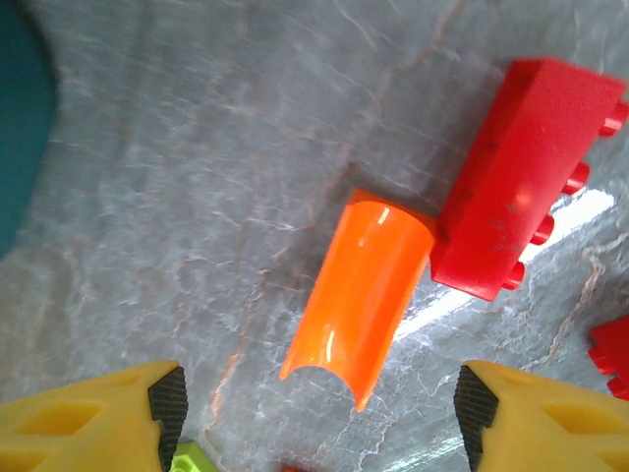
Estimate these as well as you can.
> If the two were slid sideways, each keeping its distance from the camera, until they overlapped in the picture, which of the orange curved lego at (383, 241) or the red lego at (553, 105) would be on top?
the red lego
> Were both items moved onto the same ray from the camera without changing their distances, which would be the occluder, the red lego at (553, 105) or the orange curved lego at (383, 241)?
the red lego
> Sweeping a ruler's edge bottom-to-top across the picture, which object does it meet first, the red lego at (553, 105) or the orange curved lego at (383, 241)?
the orange curved lego
> To push the orange curved lego at (383, 241) away from the red lego at (553, 105), which side of the orange curved lego at (383, 241) does my hand go on, left or right, from the camera's view?
right
> If a flashlight at the orange curved lego at (383, 241) were aimed straight at the red lego at (553, 105), which way across the photo would its beam point, left or right?
right
